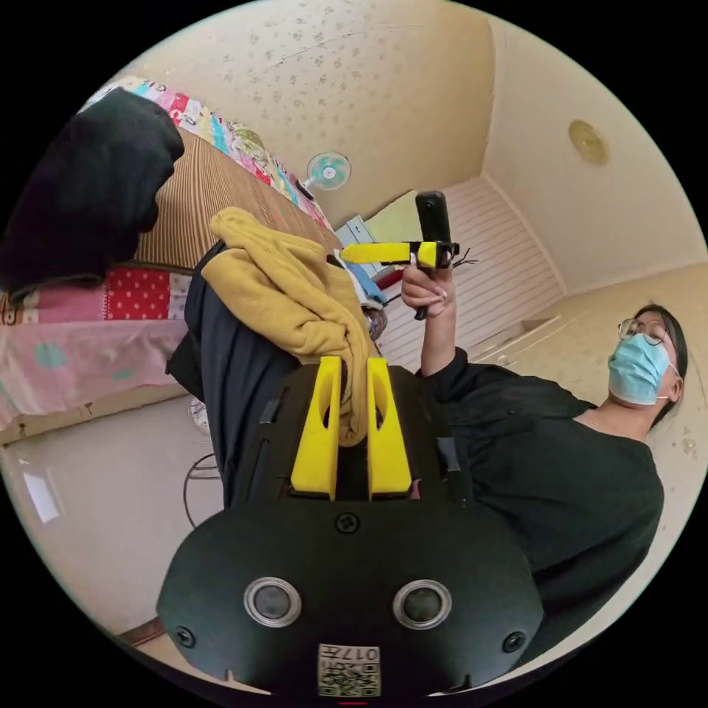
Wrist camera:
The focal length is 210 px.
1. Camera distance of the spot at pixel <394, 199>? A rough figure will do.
110 inches
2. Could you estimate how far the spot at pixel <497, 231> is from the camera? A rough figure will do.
106 inches
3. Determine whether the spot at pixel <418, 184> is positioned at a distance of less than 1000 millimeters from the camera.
No
